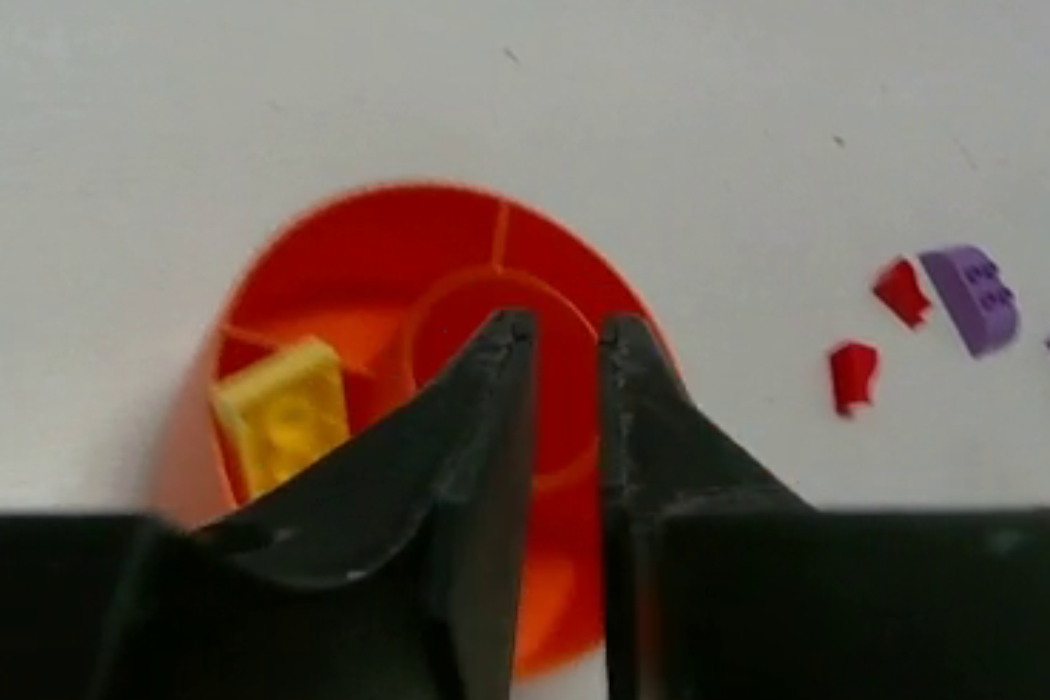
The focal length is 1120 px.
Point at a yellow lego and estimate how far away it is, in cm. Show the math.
Location: (277, 411)
Endpoints: (229, 443), (343, 386)
Size in pixels = sqrt((343 - 229)^2 + (443 - 386)^2) = 127 px
Real size: about 3.4 cm
Depth = focal length * real size / size in pixels = 1120 * 3.4 / 127 = 30.0 cm
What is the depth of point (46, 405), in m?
0.349
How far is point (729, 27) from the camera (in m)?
0.637
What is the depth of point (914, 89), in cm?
70.5
